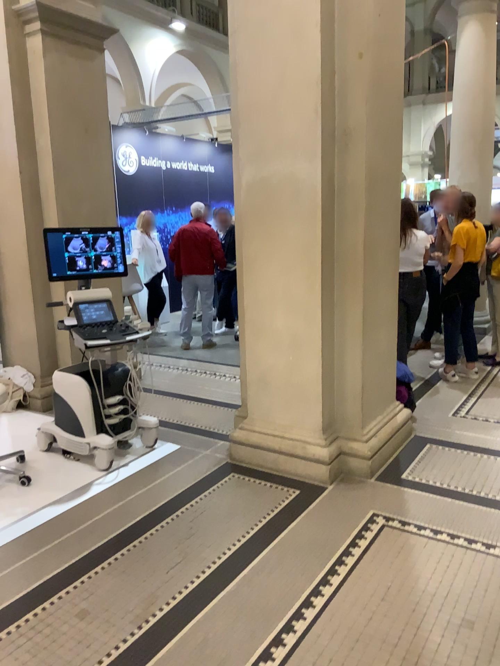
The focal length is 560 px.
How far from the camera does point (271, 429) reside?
3.48 meters

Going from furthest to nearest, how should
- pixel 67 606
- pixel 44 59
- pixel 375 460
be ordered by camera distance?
pixel 44 59 → pixel 375 460 → pixel 67 606

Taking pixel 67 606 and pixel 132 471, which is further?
pixel 132 471

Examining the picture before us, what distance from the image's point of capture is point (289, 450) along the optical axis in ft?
11.1

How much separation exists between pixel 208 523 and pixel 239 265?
1502 mm

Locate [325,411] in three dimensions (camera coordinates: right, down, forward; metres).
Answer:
(0.46, 0.49, 3.43)

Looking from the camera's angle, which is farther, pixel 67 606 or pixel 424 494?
pixel 424 494

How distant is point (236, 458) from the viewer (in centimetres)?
360

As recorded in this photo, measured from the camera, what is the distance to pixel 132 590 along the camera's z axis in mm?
2363

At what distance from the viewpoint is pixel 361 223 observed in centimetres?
330

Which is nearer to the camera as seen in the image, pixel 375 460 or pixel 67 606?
pixel 67 606

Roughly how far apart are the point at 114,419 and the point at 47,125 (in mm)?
2416

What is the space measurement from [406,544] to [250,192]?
82.0 inches

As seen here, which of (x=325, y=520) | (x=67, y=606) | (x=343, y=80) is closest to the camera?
(x=67, y=606)

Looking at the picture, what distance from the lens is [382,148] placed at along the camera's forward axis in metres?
3.32

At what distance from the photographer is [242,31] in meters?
3.11

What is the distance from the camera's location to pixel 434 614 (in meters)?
2.17

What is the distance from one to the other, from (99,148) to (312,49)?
2602mm

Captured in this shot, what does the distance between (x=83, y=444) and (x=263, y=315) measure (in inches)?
55.0

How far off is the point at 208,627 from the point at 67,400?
1899 millimetres

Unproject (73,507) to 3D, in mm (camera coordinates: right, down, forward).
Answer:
(-986, 976, 3072)

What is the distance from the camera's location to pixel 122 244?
12.4ft

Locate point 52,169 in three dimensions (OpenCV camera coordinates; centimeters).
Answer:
(-159, -129, 443)
